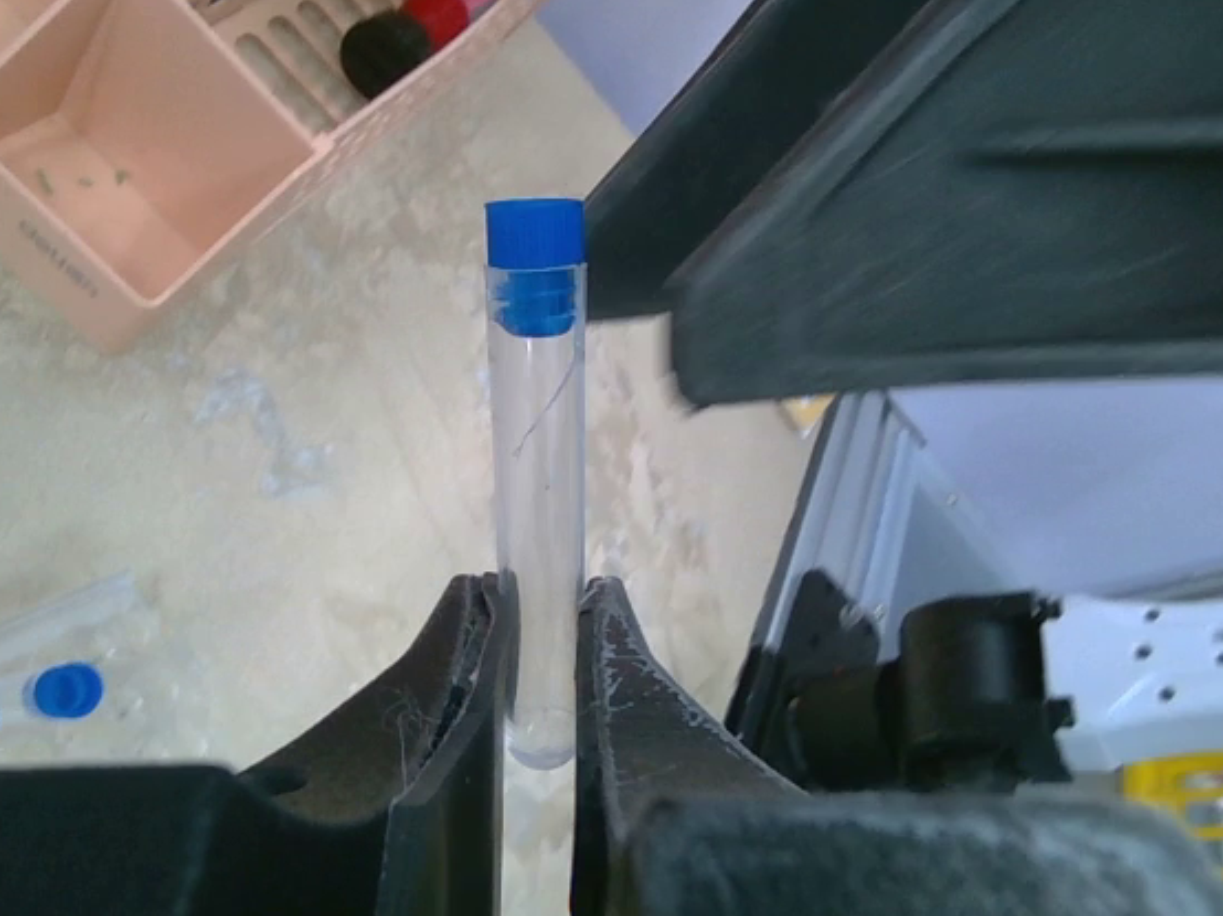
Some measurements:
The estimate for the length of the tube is 7.9 centimeters.
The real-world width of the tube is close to 1.2 centimeters.
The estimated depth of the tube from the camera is 12.4 centimeters.
